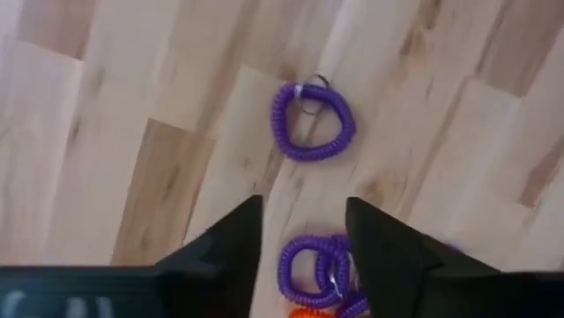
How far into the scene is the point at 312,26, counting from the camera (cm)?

About 16.9 cm.

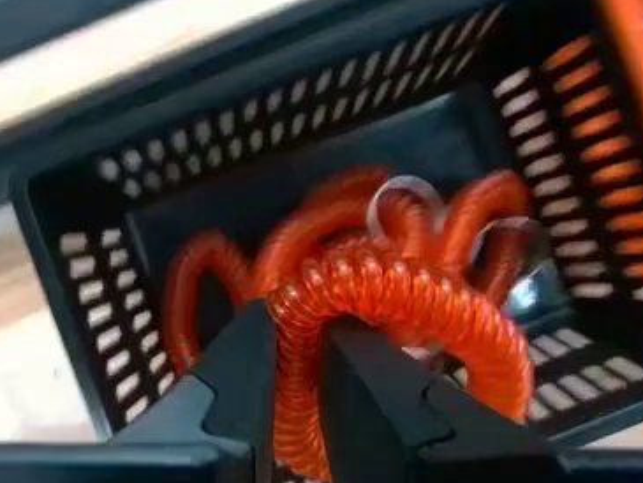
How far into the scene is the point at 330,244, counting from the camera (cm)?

About 16.8 cm.

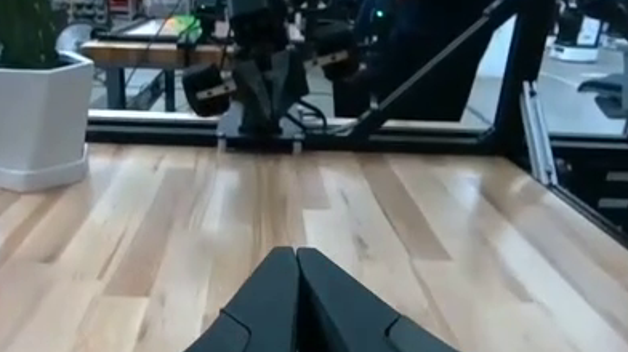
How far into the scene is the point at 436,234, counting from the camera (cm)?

About 51.1 cm.

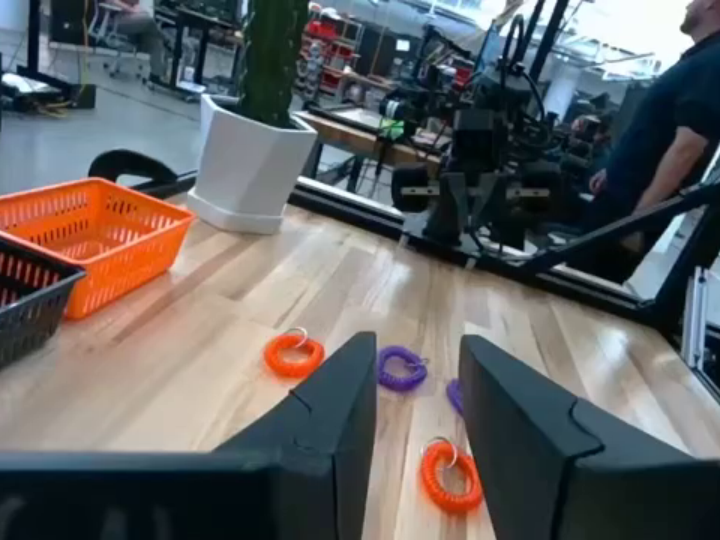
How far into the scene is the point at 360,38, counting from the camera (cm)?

About 290.6 cm.

